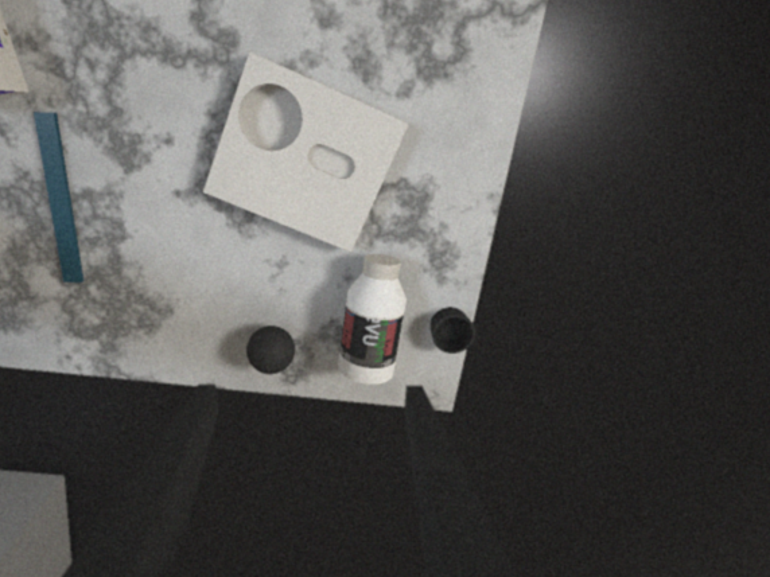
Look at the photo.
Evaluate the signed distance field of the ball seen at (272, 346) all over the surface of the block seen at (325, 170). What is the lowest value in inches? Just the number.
3.5
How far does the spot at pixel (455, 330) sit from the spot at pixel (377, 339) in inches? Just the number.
3.5
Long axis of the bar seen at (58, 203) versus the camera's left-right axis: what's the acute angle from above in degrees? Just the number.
87
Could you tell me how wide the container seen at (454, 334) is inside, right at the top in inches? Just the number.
1.3
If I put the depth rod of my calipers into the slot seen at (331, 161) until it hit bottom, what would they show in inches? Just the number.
0.2
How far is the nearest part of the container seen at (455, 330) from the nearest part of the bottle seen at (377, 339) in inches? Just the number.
1.2
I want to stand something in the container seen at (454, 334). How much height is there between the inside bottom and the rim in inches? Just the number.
0.7
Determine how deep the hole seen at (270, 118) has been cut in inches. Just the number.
0.7
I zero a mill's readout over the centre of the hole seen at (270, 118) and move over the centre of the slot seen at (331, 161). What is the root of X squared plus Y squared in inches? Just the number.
2.2
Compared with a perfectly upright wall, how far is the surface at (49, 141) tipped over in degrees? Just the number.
90
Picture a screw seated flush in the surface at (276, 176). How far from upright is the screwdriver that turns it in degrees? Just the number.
0
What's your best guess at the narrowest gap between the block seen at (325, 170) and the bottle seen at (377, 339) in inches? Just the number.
0.4
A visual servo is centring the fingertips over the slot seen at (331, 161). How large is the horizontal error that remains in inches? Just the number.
2.3
